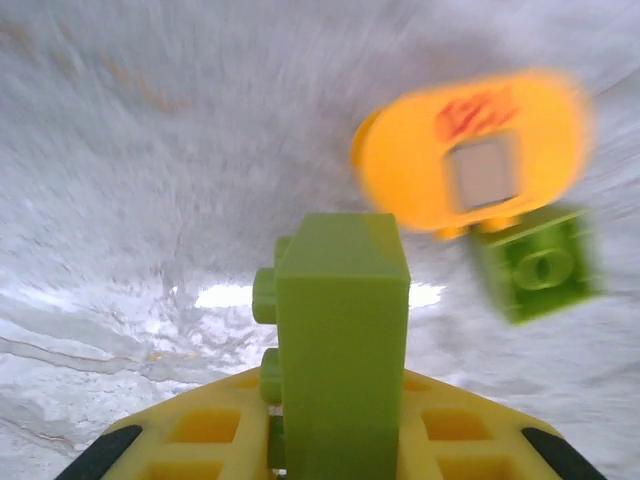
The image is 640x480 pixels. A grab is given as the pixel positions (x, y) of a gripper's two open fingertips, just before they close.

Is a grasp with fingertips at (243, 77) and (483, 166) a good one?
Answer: No

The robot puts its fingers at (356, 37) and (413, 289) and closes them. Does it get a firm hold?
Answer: Yes

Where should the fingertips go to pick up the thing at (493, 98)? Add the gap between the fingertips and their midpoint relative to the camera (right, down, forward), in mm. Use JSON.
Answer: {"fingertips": [[356, 79], [518, 225]], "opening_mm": 75, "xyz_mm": [39, -28, 131]}

